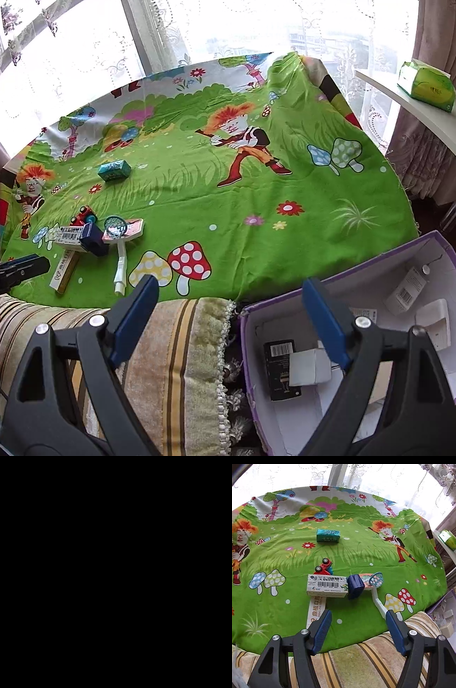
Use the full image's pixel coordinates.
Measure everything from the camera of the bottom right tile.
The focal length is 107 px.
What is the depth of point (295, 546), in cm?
25.6
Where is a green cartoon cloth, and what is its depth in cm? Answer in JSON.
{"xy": [360, 553], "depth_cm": 30.2}
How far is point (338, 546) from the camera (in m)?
0.300
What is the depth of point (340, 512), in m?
0.398
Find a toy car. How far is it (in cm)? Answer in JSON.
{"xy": [324, 566], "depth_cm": 20.8}
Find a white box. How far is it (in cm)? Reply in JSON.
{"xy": [327, 585], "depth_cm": 17.9}
